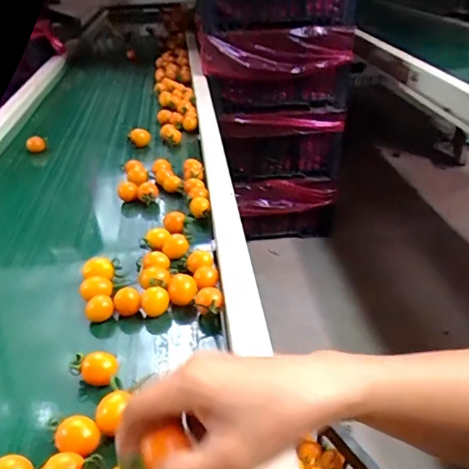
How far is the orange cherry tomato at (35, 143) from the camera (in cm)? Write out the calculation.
Opposite edges: (25, 144), (46, 144)
Real size ~ 3.9 cm
Size in the image = 46 - 25 = 21 px
Focal length ~ 460 px
Distance = focal length * real size / size in the image = 460 * 3.9 / 21 = 85.4 cm
